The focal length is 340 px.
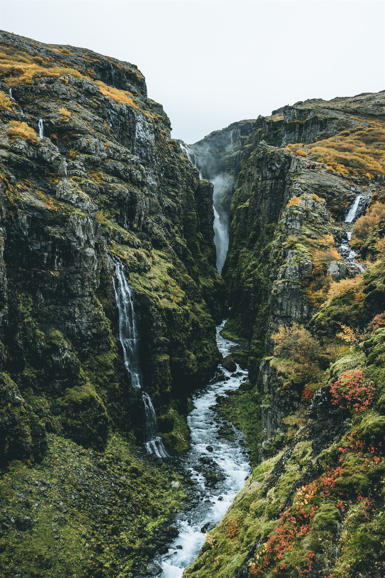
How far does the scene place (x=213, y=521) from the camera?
30.6m

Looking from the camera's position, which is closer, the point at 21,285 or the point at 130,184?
the point at 21,285

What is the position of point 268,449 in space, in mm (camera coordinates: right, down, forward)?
(5938, 12605, 26578)

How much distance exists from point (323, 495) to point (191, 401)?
4523 centimetres

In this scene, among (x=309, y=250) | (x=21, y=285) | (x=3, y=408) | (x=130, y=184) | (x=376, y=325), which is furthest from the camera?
(x=130, y=184)

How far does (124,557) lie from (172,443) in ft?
50.6

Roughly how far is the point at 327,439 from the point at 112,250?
3753 cm

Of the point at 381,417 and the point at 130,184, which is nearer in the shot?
the point at 381,417

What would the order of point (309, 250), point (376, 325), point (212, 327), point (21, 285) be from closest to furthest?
point (376, 325), point (21, 285), point (309, 250), point (212, 327)

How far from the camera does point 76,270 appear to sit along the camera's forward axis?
3559 centimetres

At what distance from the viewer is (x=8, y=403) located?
85.0 ft

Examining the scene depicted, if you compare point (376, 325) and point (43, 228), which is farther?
point (43, 228)

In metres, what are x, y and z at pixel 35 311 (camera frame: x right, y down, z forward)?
(-14.97, 2.11, 32.28)

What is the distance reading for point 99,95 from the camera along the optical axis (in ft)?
205

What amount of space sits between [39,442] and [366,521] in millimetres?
25558

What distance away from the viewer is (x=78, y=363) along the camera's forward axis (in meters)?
34.5

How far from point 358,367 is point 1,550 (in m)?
23.2

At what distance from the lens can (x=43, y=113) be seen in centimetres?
5031

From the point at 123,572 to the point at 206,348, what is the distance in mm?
41537

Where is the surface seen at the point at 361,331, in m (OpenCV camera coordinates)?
(11.25, 2.81, 22.47)

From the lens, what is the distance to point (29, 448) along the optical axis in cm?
2611

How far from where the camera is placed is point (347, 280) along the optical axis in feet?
95.5

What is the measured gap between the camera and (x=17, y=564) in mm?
20453
